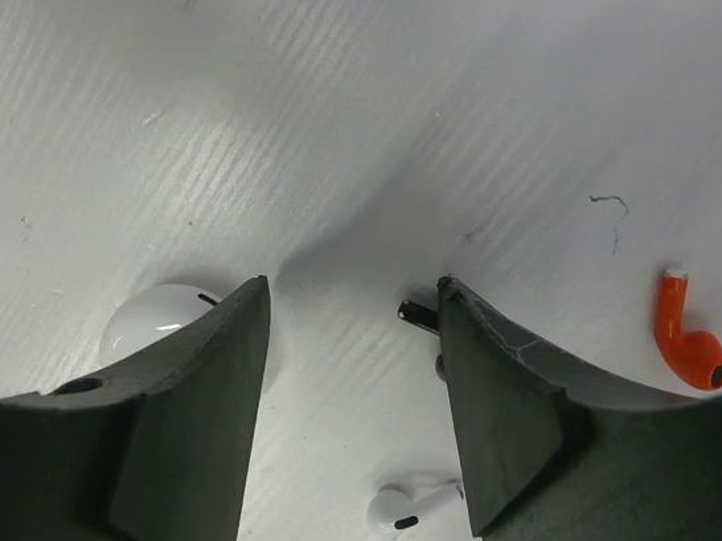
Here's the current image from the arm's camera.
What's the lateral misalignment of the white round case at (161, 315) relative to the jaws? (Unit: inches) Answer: Roughly 2.2 inches to the left.
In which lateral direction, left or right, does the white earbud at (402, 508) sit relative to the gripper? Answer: Pretty sure it's right.
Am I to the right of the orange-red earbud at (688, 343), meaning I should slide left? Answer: No.
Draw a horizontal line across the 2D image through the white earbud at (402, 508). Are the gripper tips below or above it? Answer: The gripper tips appear above the white earbud at (402, 508) in the 2D image.
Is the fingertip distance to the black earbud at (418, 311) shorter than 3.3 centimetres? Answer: Yes.
